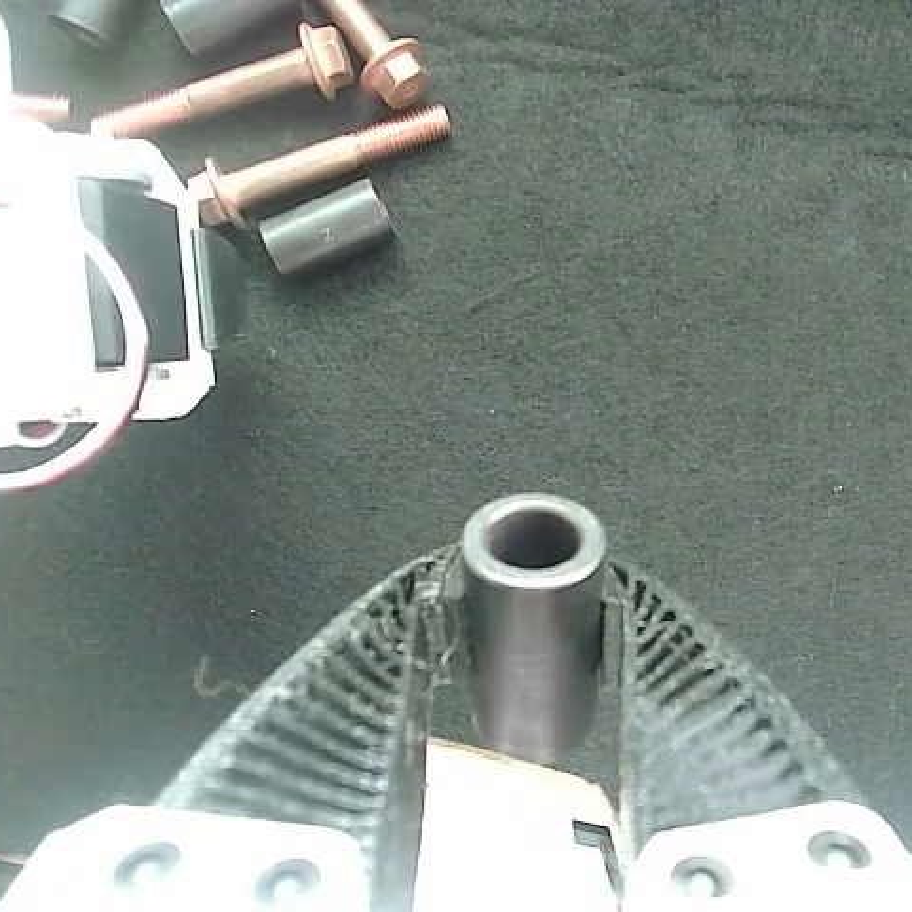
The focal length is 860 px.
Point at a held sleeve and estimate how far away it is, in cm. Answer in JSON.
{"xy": [531, 658], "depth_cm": 12.0}
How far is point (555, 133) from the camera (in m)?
0.262
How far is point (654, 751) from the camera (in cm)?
9.2
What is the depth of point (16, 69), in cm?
25.2
